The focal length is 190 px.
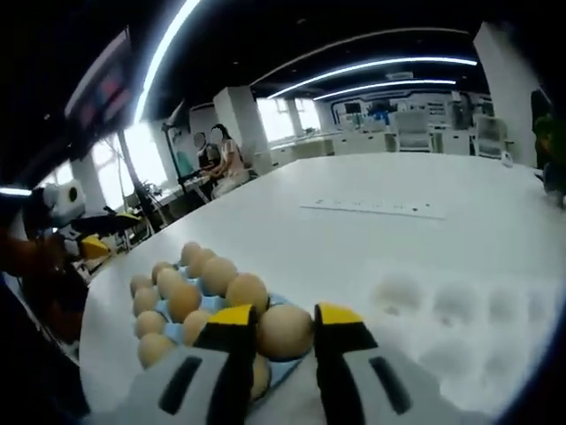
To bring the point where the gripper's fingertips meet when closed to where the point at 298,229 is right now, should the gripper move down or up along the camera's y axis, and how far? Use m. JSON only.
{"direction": "up", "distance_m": 0.037}

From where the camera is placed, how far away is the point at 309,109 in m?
6.03

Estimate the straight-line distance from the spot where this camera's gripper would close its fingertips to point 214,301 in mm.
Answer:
82

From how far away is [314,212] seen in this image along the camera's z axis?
0.36 meters

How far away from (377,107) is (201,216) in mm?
5368

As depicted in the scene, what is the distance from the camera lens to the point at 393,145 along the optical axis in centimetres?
200.0

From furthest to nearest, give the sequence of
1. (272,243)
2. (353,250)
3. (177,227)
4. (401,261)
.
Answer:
(177,227) → (272,243) → (353,250) → (401,261)

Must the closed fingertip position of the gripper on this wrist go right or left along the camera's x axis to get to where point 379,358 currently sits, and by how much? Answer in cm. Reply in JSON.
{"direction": "right", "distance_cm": 2.3}

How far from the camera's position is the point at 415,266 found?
16.6 centimetres

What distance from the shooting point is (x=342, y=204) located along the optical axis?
0.36m

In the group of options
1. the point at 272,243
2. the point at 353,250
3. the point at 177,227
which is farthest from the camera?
the point at 177,227

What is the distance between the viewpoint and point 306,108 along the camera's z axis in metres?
5.99

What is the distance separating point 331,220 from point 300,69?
491.6cm

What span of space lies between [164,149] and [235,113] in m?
1.90

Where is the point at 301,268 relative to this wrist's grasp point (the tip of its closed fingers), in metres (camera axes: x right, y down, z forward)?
(0.008, 0.007, 0.098)

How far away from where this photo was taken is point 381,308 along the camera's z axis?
0.14 metres

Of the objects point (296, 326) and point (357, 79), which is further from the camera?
point (357, 79)

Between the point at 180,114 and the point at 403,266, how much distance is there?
6.308ft

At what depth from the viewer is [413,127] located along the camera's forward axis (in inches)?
62.87

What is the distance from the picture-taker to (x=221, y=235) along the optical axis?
1.263ft

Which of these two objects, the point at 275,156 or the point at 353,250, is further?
the point at 275,156

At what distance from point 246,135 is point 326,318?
14.431ft

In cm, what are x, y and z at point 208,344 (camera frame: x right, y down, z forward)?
(-3.1, 5.1, 5.8)

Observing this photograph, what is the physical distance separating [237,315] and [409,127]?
7.913 ft

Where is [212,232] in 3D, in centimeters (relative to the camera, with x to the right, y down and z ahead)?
(-17.0, 3.2, 41.2)

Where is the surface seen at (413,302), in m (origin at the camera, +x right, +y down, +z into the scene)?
(0.119, 0.077, 0.129)

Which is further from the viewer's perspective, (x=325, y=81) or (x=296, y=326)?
(x=325, y=81)
